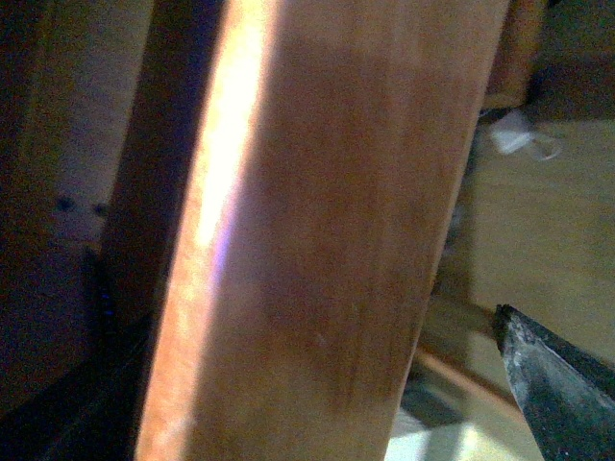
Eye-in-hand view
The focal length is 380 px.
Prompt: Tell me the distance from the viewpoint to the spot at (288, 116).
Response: 6 centimeters

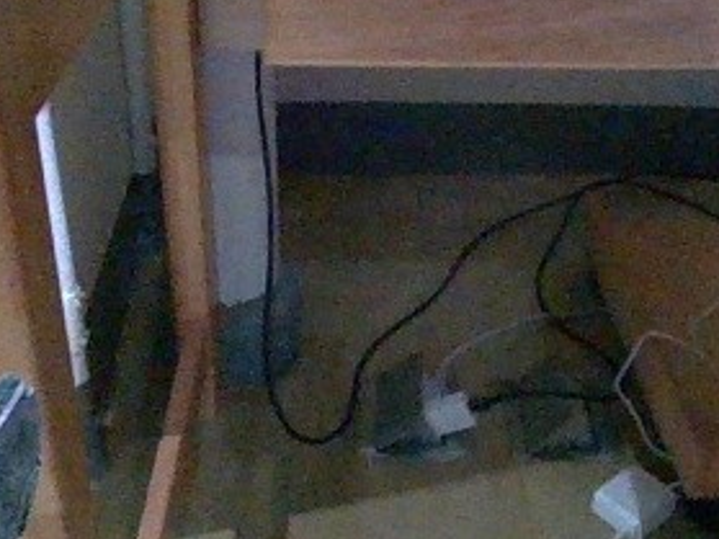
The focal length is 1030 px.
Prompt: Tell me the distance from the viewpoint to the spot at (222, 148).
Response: 95 centimeters

